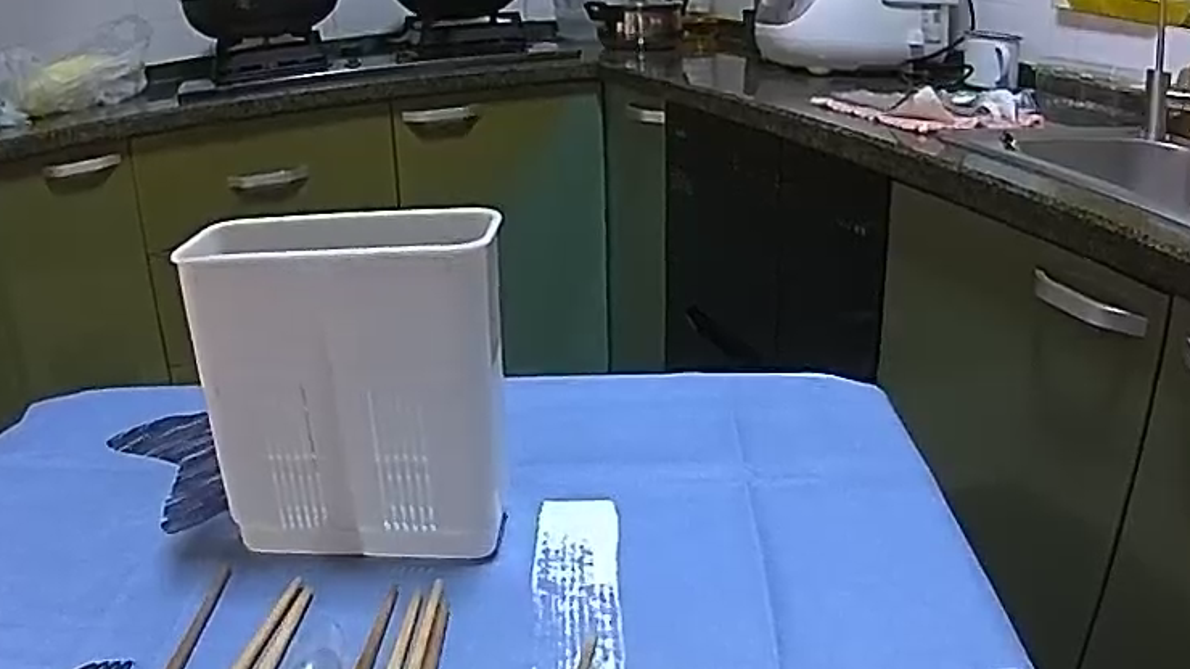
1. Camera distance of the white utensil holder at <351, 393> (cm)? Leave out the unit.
44.5
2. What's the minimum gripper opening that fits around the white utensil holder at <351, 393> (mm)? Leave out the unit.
143
